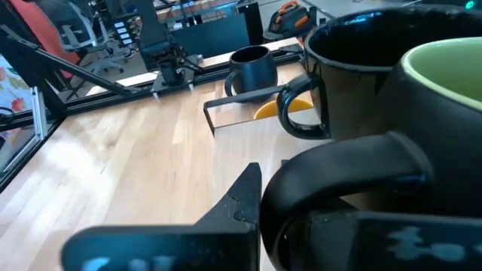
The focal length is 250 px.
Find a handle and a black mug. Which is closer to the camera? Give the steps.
Handle: pixel (309, 81), depth ≈ 17.8 cm
Black mug: pixel (253, 75), depth ≈ 51.5 cm
Depths: 17.8 < 51.5
Closer: handle
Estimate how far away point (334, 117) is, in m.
0.183
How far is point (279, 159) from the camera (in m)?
0.222
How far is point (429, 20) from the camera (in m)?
0.187
